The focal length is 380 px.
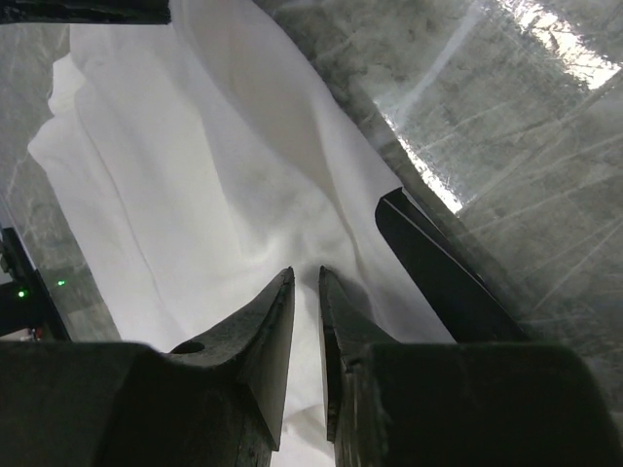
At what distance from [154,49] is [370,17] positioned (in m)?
0.12

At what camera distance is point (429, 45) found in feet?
0.36

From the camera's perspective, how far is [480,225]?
4.38 inches

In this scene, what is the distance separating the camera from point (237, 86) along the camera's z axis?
14.8 centimetres

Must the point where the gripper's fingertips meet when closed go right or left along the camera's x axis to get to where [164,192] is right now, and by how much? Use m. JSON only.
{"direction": "left", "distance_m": 0.076}

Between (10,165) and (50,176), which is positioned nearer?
(50,176)

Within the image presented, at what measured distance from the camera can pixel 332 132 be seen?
0.12 meters

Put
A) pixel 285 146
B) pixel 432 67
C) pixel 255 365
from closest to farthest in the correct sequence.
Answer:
pixel 255 365, pixel 432 67, pixel 285 146

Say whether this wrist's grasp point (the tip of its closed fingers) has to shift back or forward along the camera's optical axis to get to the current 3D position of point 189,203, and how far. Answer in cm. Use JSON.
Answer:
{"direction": "forward", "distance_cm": 4.1}

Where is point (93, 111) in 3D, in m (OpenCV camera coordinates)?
(-0.139, -0.074, 0.233)

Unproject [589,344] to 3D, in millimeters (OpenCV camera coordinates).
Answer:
(71, 30, 100)

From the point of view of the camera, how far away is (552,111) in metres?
0.09

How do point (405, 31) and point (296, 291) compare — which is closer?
point (405, 31)

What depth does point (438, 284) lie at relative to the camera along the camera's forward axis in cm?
10.7

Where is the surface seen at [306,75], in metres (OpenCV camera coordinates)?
(-0.004, -0.052, 0.127)

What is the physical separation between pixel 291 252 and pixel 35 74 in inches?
12.54

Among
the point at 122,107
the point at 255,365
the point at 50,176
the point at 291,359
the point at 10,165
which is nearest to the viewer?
the point at 255,365

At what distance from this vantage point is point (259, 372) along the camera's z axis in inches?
2.86

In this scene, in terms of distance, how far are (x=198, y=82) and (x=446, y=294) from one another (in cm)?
13.3

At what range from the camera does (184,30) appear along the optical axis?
0.16m

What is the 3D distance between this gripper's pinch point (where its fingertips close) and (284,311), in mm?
33

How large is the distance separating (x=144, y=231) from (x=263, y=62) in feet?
0.43

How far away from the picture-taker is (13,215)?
0.49 metres

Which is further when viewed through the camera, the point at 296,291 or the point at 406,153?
the point at 296,291

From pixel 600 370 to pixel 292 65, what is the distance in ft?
0.42

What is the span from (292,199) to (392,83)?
5.4cm

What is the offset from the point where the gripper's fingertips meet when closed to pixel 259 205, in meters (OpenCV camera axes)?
(-0.019, -0.029, 0.006)
